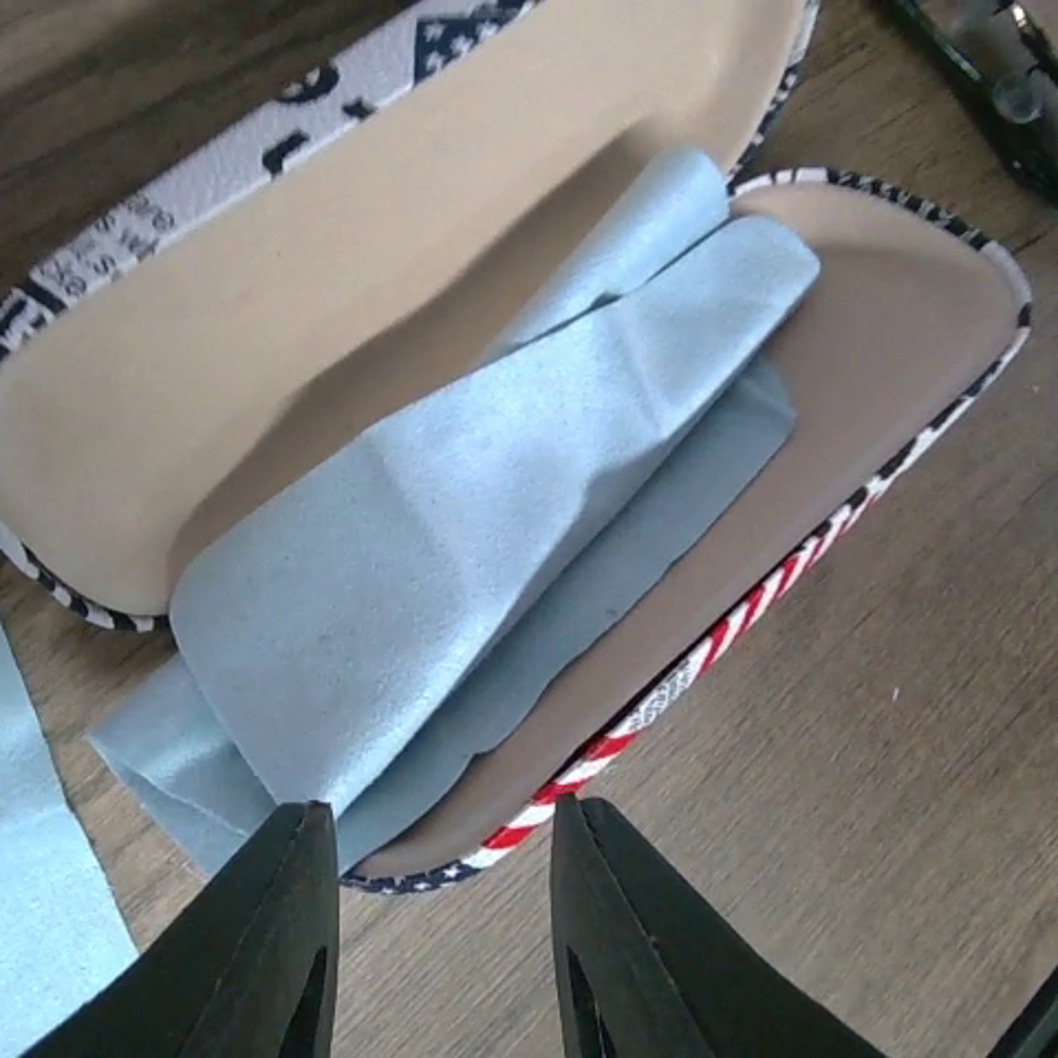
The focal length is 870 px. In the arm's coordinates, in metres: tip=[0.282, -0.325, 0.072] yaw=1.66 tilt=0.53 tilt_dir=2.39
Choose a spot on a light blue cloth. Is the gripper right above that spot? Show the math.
Light blue cloth: at (384, 618)
Where the gripper would land: (370, 775)
Error right in the image ≈ 0.006 m
Error up in the image ≈ 0.020 m
Image right, in the arm's axes = (cos(yaw), sin(yaw)) = (cos(1.66), sin(1.66)) = (-0.089, 0.996)
Image up, in the arm's axes = (-sin(yaw), cos(yaw)) = (-0.996, -0.089)
Move = error right × image right + error up × image up = 0.006 × (-0.089, 0.996) + 0.020 × (-0.996, -0.089) = (-0.020, 0.004) m
Target = tip + move = (0.282, -0.325) + (-0.020, 0.004) = (0.262, -0.321) m
Distance to move = √((-0.020)² + 0.004²) = 0.02040 m
Lined up (within 0.02 m)? 0.02040 ≥ 0.02, so no
